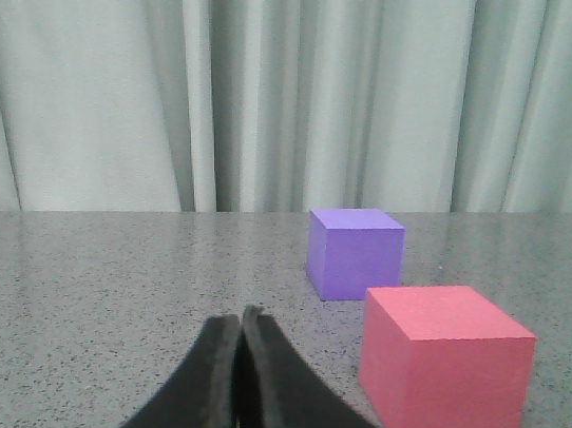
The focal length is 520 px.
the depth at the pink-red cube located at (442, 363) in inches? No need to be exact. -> 9 in.
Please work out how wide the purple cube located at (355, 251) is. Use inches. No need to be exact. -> 3 in.
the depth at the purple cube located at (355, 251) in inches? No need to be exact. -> 16 in.
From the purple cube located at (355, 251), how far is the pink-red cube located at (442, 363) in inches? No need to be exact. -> 7 in.
